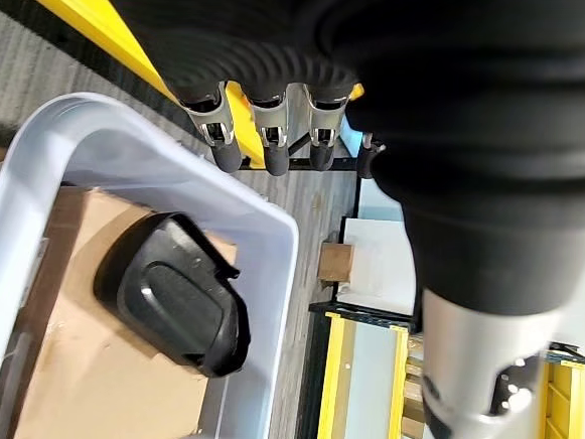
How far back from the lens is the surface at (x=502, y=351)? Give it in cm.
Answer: 6.3
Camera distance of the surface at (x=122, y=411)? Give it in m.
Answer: 0.320
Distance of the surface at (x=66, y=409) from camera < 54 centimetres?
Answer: Yes.
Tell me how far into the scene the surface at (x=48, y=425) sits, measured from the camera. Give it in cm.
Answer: 26.2
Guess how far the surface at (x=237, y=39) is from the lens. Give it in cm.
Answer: 7.4
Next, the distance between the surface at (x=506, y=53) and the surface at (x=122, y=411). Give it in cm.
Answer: 41.1
